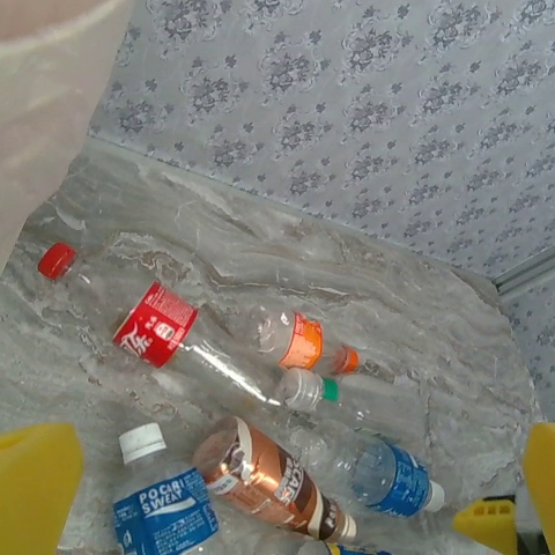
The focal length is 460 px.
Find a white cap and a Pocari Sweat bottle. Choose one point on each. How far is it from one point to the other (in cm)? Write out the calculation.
White cap: at (143, 439), depth ≈ 32.9 cm
Pocari Sweat bottle: at (164, 515), depth ≈ 29.8 cm
Gap in the image plane ≈ 4.6 cm
Depth gap = 32.9 - 29.8 = 3.1 cm
Distance = sqrt(gap in the image plane^2 + depth gap^2) = sqrt(4.6^2 + 3.1^2) = 5.5 cm
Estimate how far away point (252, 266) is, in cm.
53.9
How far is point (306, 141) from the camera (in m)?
0.561
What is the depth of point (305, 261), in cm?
59.9
